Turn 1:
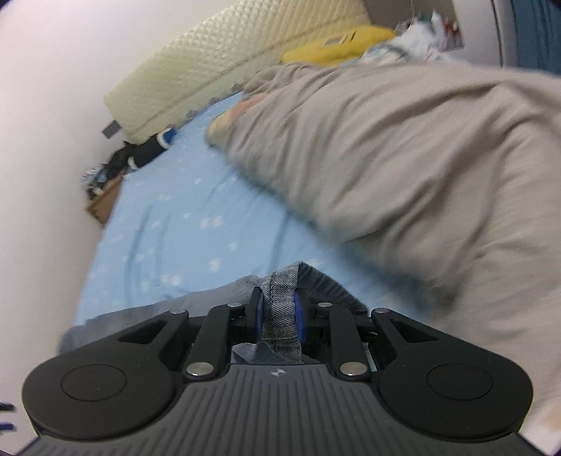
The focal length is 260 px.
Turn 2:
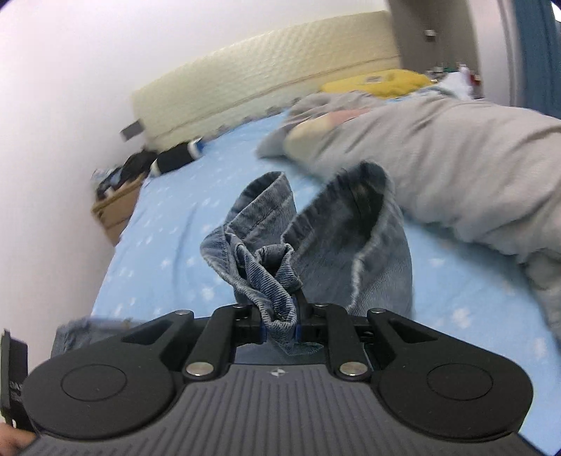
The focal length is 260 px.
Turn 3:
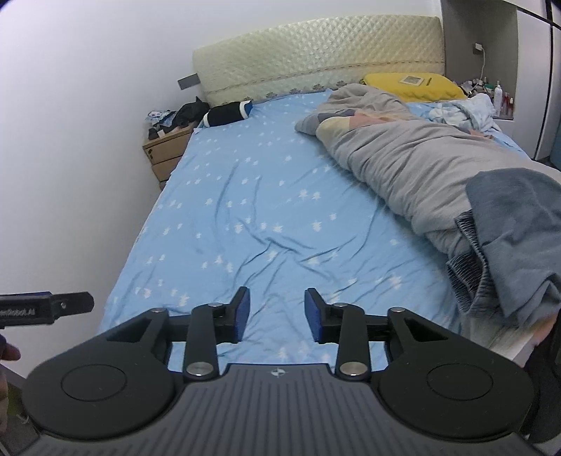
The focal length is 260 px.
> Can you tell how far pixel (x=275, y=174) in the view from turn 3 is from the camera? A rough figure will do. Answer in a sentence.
In camera coordinates, pixel (x=275, y=174) in the view from turn 3 has a depth of 94 cm.
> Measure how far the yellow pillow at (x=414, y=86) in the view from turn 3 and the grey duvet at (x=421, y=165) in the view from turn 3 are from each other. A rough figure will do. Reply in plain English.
Straight-line distance, the yellow pillow at (x=414, y=86) in the view from turn 3 to the grey duvet at (x=421, y=165) in the view from turn 3: 100 cm.
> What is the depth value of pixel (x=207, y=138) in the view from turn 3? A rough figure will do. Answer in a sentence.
The estimated depth of pixel (x=207, y=138) in the view from turn 3 from the camera is 136 cm.
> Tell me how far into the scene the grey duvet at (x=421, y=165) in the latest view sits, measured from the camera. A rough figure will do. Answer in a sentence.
Looking through the camera, the grey duvet at (x=421, y=165) in the latest view is about 52 cm away.
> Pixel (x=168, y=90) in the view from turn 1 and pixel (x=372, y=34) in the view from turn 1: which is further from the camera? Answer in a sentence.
Given pixel (x=168, y=90) in the view from turn 1 and pixel (x=372, y=34) in the view from turn 1, the farther one from the lens is pixel (x=168, y=90) in the view from turn 1.
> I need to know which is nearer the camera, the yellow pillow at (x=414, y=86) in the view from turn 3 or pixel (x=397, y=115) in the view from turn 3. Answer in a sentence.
Out of the yellow pillow at (x=414, y=86) in the view from turn 3 and pixel (x=397, y=115) in the view from turn 3, closest to the camera is pixel (x=397, y=115) in the view from turn 3.
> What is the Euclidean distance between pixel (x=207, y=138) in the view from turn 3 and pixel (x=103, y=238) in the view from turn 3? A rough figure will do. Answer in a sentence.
The real-world distance between pixel (x=207, y=138) in the view from turn 3 and pixel (x=103, y=238) in the view from turn 3 is approximately 79 cm.
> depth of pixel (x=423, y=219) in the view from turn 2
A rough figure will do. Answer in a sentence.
Pixel (x=423, y=219) in the view from turn 2 lies at roughly 45 cm from the camera.
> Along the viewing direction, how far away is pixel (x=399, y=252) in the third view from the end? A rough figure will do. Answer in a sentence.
Measured from the camera, pixel (x=399, y=252) in the third view from the end is 24 cm away.
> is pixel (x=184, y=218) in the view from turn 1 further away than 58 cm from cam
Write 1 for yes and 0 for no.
1
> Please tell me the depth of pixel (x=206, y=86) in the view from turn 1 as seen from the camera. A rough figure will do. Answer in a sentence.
Pixel (x=206, y=86) in the view from turn 1 has a depth from the camera of 133 cm.
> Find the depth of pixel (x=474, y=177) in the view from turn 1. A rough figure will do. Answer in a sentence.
Pixel (x=474, y=177) in the view from turn 1 has a depth from the camera of 18 cm.
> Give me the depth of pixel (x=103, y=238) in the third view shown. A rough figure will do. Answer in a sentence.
Pixel (x=103, y=238) in the third view shown appears at a camera distance of 117 cm.
